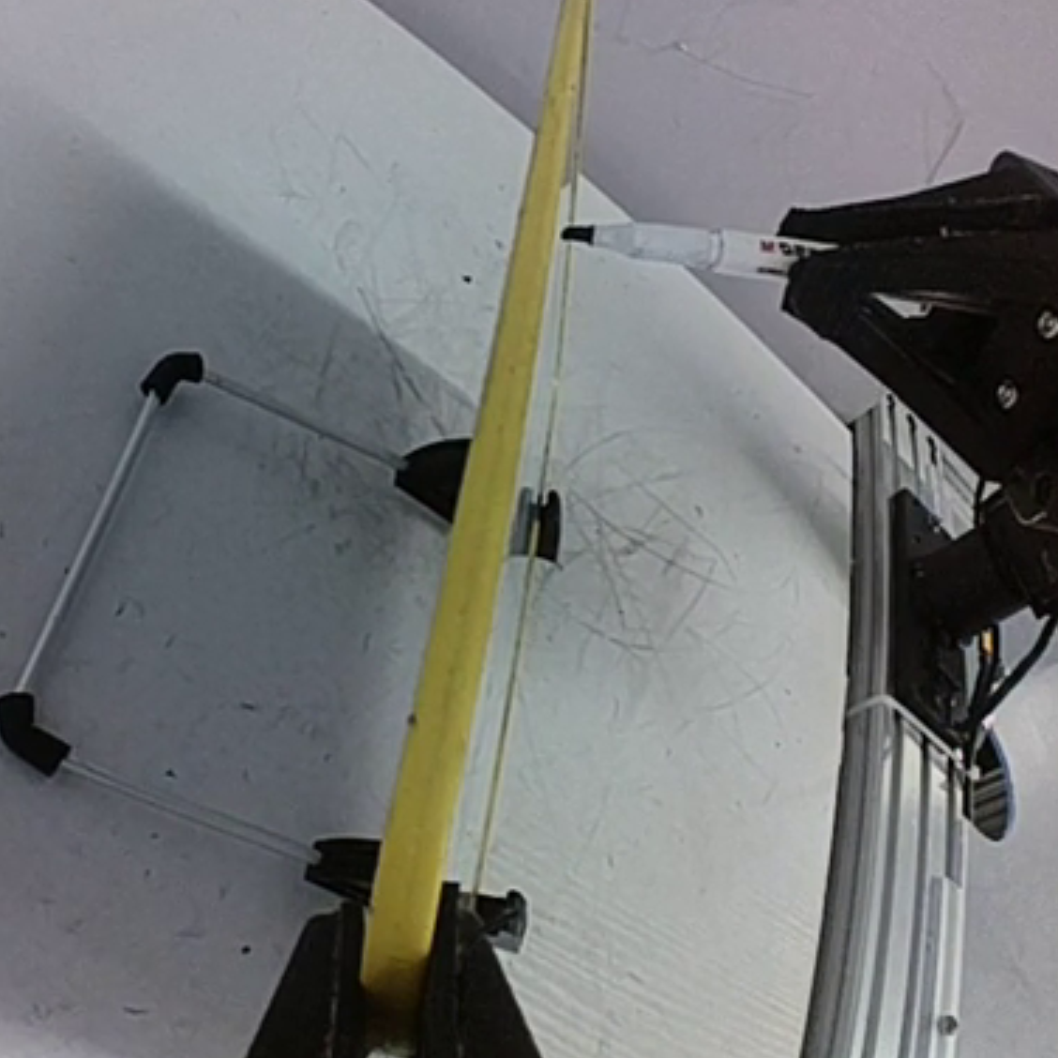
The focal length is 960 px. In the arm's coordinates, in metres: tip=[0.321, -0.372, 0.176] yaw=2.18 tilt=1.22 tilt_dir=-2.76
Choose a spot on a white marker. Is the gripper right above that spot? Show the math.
White marker: pixel (716, 251)
Where the gripper would land: (53, 1034)
Gap right in the picture ≈ 0.070 m
Gap up in the picture ≈ 0.145 m
Picture right, in the arm's axes = (cos(yaw), sin(yaw)) = (cos(2.18), sin(2.18)) = (-0.572, 0.820)
Picture up, in the arm's axes = (-sin(yaw), cos(yaw)) = (-0.820, -0.572)
Move = gap right × picture right + gap up × picture up = 0.070 × (-0.572, 0.820) + 0.145 × (-0.820, -0.572) = (-0.159, -0.026) m
New position = tip + move = (0.321, -0.372) + (-0.159, -0.026) = (0.162, -0.398) m
Length of the move = √((-0.159)² + (-0.026)²) = 0.161 m
Lined up (within 0.02 m)? 0.161 ≥ 0.02, so no
